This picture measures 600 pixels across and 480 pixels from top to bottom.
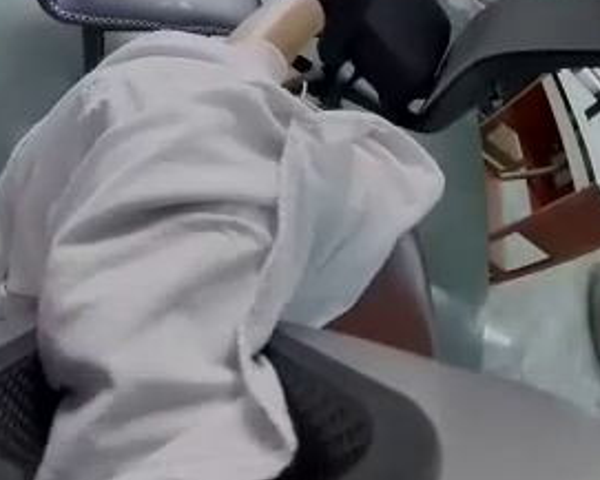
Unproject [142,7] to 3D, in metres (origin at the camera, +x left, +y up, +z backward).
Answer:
(0.218, 0.355, -0.386)

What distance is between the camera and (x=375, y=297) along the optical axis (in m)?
0.435

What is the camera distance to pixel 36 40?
0.672 m

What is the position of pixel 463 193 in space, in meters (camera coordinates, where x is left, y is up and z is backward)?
(-0.635, 0.153, -1.330)

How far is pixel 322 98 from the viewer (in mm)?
936

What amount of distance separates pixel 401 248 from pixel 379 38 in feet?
1.325

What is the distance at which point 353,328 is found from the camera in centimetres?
41.0

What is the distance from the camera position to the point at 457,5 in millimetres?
2367

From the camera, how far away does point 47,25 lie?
0.696 m

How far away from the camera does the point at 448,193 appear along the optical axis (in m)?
1.284

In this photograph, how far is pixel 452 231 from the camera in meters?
1.238

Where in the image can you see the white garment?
[187, 217]
